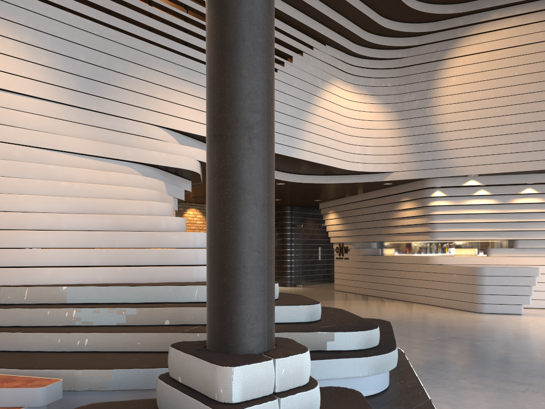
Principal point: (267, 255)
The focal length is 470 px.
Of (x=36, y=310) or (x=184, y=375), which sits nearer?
(x=184, y=375)

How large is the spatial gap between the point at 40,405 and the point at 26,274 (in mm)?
1856

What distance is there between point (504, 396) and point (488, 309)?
5604 millimetres

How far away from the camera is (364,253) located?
1284 centimetres

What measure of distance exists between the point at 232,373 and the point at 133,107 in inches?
186

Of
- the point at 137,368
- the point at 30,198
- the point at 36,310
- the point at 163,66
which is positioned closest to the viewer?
the point at 137,368

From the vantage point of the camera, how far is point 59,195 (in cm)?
500

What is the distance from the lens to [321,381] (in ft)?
12.5

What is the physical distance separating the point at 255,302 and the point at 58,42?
442cm

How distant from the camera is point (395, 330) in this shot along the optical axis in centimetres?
720

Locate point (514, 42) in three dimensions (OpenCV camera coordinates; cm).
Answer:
(463, -398, 877)

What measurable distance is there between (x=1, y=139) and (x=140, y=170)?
5.37 ft

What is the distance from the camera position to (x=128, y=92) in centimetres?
586

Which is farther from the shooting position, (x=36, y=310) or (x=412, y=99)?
(x=412, y=99)

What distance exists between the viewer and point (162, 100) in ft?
20.5

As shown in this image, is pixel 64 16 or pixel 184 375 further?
pixel 64 16

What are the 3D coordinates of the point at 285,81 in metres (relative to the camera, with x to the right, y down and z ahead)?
(0.32, -3.02, 8.15)

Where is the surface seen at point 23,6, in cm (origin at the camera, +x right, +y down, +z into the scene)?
(-256, -261, 492)

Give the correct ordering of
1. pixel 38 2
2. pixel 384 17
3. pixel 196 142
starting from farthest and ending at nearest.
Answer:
pixel 384 17 > pixel 196 142 > pixel 38 2

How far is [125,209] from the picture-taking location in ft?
17.0

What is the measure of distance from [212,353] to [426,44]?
30.4 ft

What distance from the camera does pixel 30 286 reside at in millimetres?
4351

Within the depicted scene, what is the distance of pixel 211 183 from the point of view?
2470mm
